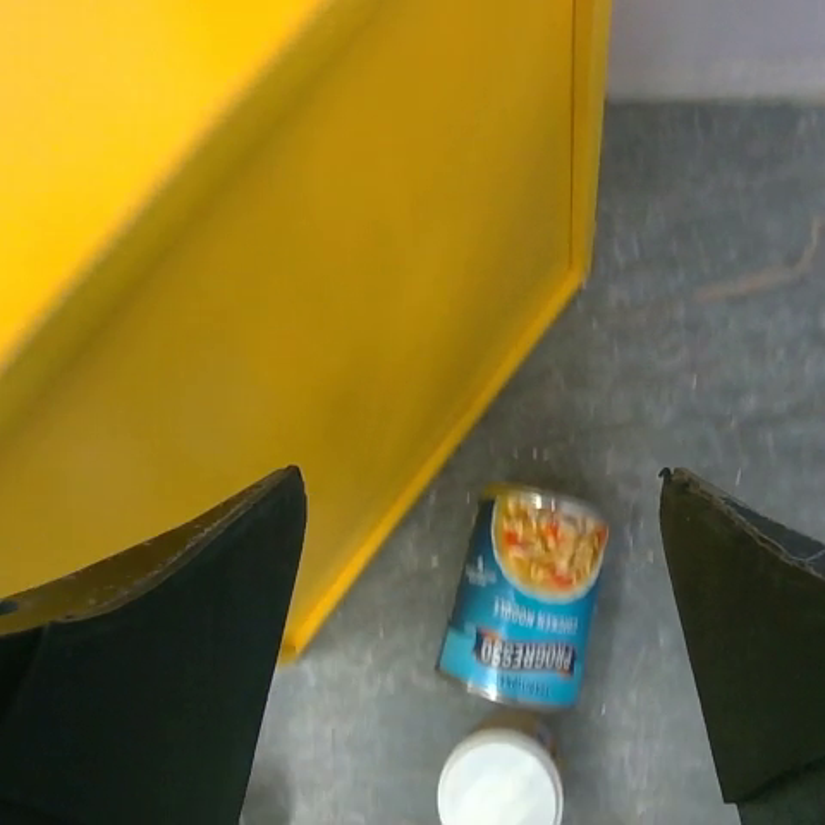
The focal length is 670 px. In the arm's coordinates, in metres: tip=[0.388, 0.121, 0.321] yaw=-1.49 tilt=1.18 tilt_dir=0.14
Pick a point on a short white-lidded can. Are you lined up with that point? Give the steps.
Short white-lidded can: at (501, 777)
Where the gripper would land if lowered straight down: (534, 563)
Error right in the picture ~ -0.020 m
Error up in the picture ~ -0.110 m
Picture right, in the arm's axes = (cos(yaw), sin(yaw)) = (cos(-1.49), sin(-1.49)) = (0.081, -0.997)
Picture up, in the arm's axes = (-sin(yaw), cos(yaw)) = (0.997, 0.081)
Move = error right * picture right + error up * picture up = -0.020 * (0.081, -0.997) + (-0.110) * (0.997, 0.081) = (-0.111, 0.011) m
Goal = tip + move = (0.388, 0.121) + (-0.111, 0.011) = (0.277, 0.132) m
Distance to move = sqrt((-0.111)**2 + 0.011**2) = 0.112 m
Lined up (within 0.02 m)? 0.112 >= 0.02, so no
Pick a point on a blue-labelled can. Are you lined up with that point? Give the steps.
Blue-labelled can: at (528, 588)
Where the gripper would land if lowered straight down: (534, 563)
Error right in the picture ~ -0.003 m
Error up in the picture ~ -0.014 m
Picture right, in the arm's axes = (cos(yaw), sin(yaw)) = (cos(-1.49), sin(-1.49)) = (0.081, -0.997)
Picture up, in the arm's axes = (-sin(yaw), cos(yaw)) = (0.997, 0.081)
Move = error right * picture right + error up * picture up = -0.003 * (0.081, -0.997) + (-0.014) * (0.997, 0.081) = (-0.014, 0.002) m
Goal = tip + move = (0.388, 0.121) + (-0.014, 0.002) = (0.374, 0.123) m
Distance to move = sqrt((-0.014)**2 + 0.002**2) = 0.014 m
Lined up (within 0.02 m)? 0.014 < 0.02, so yes
